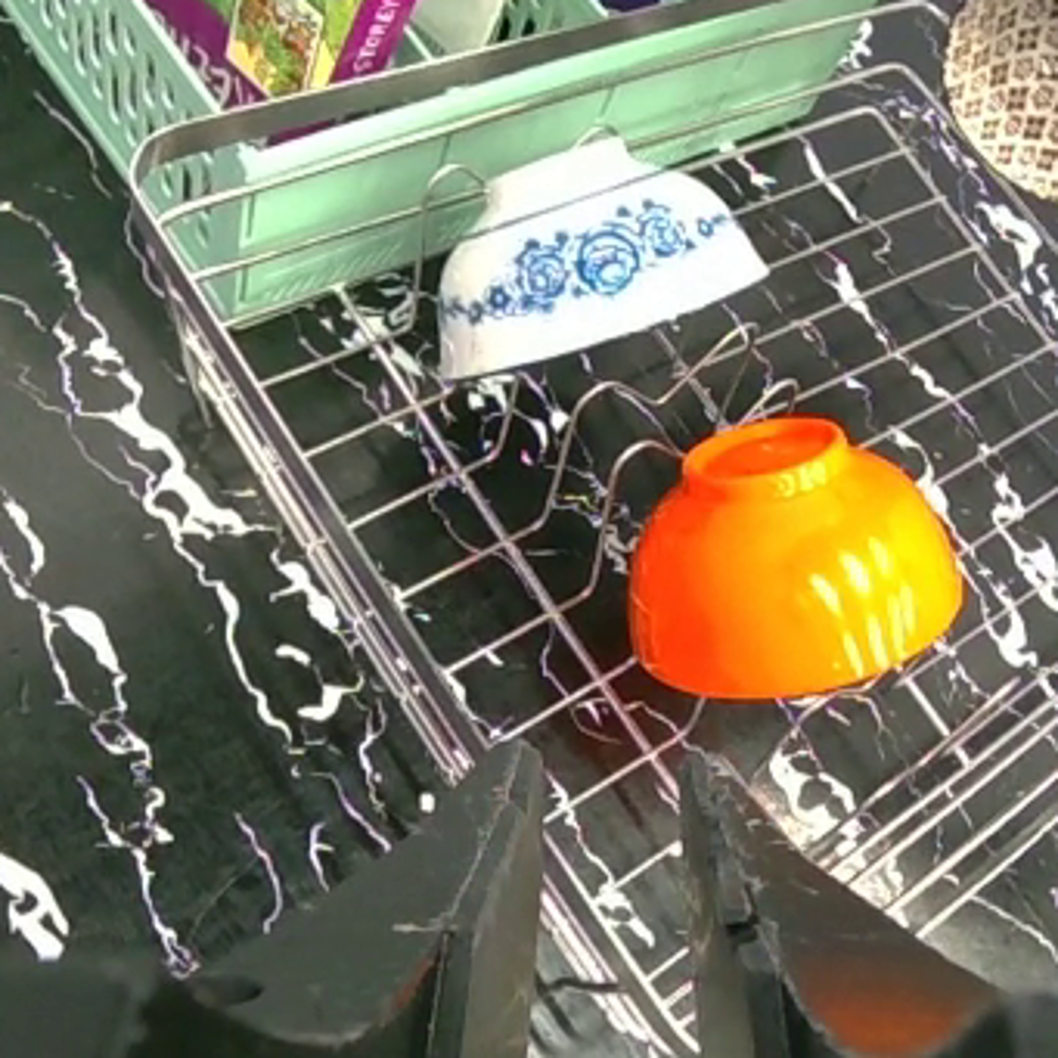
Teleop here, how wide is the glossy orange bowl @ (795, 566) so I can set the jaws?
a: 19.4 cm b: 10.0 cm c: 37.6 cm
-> b
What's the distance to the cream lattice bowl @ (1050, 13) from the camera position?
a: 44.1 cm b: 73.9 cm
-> a
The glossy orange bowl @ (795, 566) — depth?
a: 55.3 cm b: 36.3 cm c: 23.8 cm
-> b
